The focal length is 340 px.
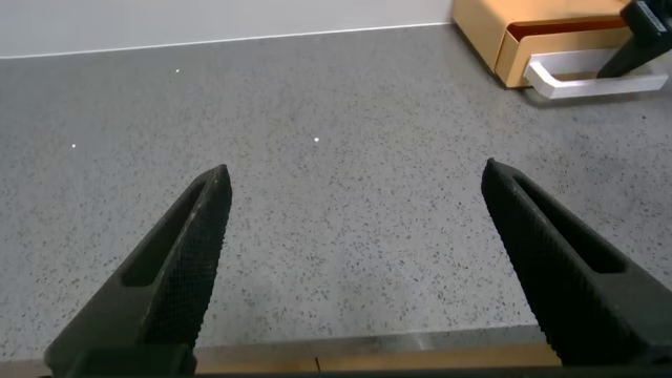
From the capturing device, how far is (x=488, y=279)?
10.86 inches

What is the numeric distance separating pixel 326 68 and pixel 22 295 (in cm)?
45.4

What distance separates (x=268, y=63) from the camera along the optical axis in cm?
56.1

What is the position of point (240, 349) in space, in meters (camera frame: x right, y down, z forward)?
(-0.066, 0.121, 0.253)

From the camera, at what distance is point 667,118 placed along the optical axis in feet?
1.328

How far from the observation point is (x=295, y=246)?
30.9cm

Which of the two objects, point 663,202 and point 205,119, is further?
point 205,119

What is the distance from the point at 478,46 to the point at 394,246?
15.20 inches

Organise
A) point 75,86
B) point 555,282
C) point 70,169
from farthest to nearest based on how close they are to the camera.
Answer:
point 75,86, point 70,169, point 555,282

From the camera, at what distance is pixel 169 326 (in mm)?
73

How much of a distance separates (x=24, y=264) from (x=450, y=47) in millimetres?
627

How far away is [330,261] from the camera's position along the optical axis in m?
0.296

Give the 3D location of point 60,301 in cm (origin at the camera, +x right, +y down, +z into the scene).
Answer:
(-22.7, 9.6, 28.3)

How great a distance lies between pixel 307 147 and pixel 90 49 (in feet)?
1.707

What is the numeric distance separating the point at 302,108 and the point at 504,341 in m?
0.349

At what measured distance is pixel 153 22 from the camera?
602 mm

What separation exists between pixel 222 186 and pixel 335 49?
1.736 ft

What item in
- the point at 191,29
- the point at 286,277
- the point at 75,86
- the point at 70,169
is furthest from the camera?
the point at 191,29

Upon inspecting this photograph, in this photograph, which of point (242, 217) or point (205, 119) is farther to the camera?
point (205, 119)

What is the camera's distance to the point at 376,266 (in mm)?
291

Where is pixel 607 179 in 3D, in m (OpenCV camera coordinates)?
(0.285, -0.009, 0.344)

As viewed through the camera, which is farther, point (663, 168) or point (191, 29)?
point (191, 29)

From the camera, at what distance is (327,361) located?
259 mm
